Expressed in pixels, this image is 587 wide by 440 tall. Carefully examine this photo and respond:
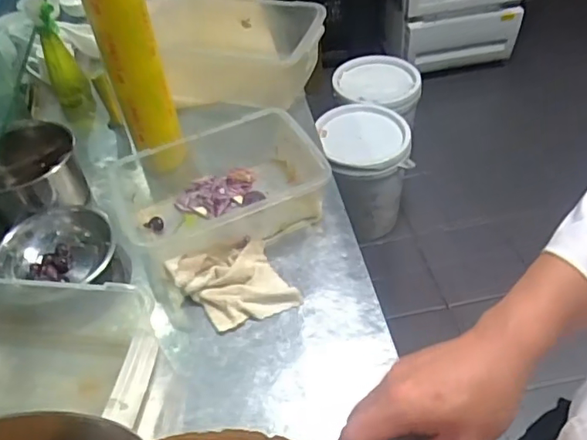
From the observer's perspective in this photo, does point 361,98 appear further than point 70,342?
Yes

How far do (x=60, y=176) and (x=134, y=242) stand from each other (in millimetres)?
176

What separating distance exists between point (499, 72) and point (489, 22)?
0.884ft

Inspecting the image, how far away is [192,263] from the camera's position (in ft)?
2.55

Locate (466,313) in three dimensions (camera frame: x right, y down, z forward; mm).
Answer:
(511, 276, 1603)

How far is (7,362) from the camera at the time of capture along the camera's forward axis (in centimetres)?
72.1

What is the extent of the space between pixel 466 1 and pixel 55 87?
174.0 cm

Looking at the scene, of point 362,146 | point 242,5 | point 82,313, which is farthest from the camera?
point 362,146

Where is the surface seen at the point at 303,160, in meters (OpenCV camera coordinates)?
(0.016, -0.093, 0.858)

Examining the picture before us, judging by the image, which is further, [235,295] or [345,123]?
[345,123]

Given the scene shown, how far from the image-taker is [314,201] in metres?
0.87

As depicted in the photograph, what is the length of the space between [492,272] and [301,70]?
1016 mm

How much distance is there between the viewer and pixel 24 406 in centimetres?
65.6

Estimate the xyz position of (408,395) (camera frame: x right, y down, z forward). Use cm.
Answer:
(7.8, 11.9, 36.8)

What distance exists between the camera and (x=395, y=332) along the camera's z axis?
153.9 cm

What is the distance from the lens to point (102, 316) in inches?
29.31

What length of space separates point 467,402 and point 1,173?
2.858 ft

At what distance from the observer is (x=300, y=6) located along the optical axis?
45.20 inches

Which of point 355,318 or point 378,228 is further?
point 378,228

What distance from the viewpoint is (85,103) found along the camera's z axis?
114.0 cm

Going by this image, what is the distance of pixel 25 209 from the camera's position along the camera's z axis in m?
0.88

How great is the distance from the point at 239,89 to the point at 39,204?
41.5 centimetres

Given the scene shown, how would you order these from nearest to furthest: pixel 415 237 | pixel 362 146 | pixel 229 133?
pixel 229 133
pixel 362 146
pixel 415 237
